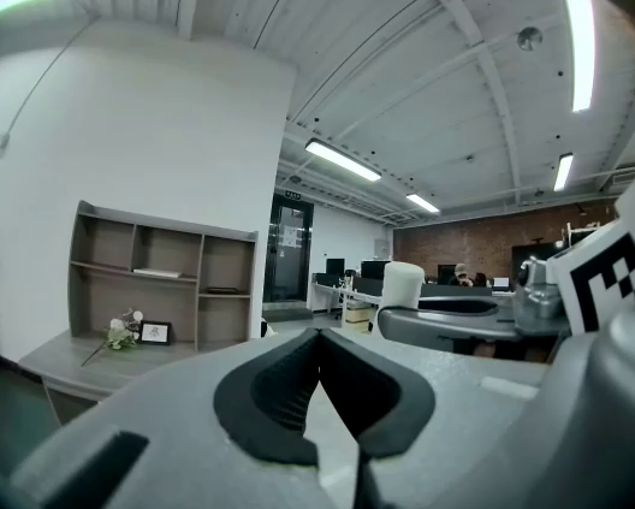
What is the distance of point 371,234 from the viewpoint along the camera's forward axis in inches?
217.74

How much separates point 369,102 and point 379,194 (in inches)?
102.21

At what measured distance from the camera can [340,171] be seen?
3.15 meters

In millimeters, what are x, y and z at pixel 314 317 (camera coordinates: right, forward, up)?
(-71, 4201, -1483)

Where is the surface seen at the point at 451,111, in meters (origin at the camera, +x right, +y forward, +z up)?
(1.548, 1.427, 1.615)

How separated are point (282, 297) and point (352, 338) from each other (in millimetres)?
4300

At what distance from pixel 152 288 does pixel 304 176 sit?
9.680 ft

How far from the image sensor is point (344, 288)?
339.4 cm

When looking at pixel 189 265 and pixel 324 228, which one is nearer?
pixel 189 265

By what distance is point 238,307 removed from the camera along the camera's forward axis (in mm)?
948

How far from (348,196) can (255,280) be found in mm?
3812

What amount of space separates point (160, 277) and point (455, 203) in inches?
221.26

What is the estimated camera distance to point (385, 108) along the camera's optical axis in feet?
5.36

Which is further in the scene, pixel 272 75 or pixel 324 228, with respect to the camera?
pixel 324 228

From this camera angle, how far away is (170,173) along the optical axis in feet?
2.42

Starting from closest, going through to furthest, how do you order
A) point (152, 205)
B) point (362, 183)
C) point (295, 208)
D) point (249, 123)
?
point (152, 205)
point (249, 123)
point (362, 183)
point (295, 208)

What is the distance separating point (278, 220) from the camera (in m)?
4.15

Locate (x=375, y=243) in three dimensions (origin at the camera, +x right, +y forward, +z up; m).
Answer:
(1.830, 5.529, 0.329)

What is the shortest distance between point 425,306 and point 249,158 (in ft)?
3.81

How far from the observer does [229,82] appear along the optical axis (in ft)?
2.82

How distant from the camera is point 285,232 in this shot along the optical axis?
13.922 feet

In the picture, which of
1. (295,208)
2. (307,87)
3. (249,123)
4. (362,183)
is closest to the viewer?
(249,123)
